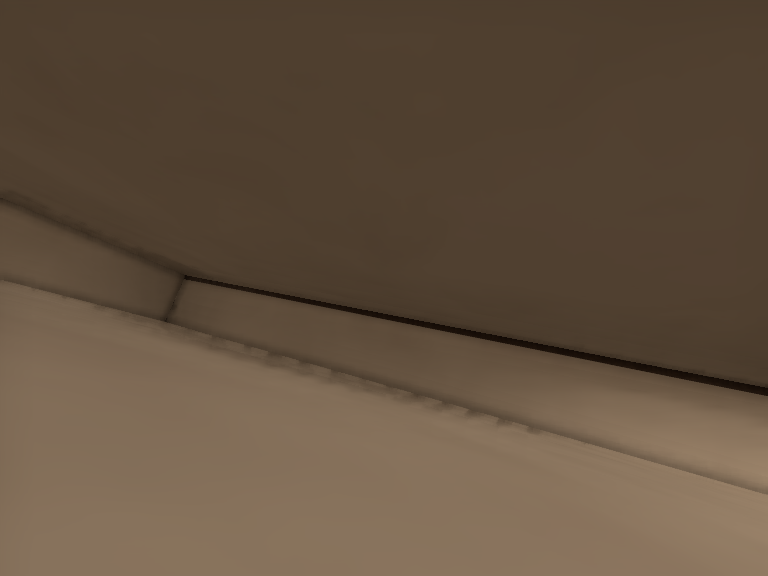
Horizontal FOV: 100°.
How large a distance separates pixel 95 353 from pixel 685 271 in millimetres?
565

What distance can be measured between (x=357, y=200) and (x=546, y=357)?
0.807 meters

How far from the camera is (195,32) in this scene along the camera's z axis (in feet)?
0.832

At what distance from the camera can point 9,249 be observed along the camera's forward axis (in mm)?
1050

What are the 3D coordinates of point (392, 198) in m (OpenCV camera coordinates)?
(0.011, -0.113, 0.411)

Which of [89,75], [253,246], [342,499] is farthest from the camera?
[253,246]

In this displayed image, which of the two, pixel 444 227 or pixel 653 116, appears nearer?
pixel 653 116

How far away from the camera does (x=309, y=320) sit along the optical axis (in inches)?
50.47

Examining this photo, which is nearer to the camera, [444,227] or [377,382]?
[444,227]

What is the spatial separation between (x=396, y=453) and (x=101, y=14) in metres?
0.390

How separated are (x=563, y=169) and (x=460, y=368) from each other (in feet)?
2.737

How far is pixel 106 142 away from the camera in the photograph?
0.471 m

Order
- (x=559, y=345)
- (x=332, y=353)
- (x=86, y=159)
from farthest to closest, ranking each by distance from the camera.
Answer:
(x=332, y=353)
(x=559, y=345)
(x=86, y=159)

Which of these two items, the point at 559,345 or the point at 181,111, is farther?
the point at 559,345

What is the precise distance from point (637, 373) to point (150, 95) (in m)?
1.162

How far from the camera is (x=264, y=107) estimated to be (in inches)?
12.36

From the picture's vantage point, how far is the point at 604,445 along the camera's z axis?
85.3 centimetres

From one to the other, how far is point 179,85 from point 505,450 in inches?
17.06

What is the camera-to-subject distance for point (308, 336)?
1.259 meters

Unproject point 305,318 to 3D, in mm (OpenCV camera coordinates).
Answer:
(-312, 121, 1291)

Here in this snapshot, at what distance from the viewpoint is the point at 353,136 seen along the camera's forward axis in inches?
12.59

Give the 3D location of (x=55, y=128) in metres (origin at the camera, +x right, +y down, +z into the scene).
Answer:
(-0.476, -0.231, 0.471)

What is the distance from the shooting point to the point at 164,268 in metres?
1.508
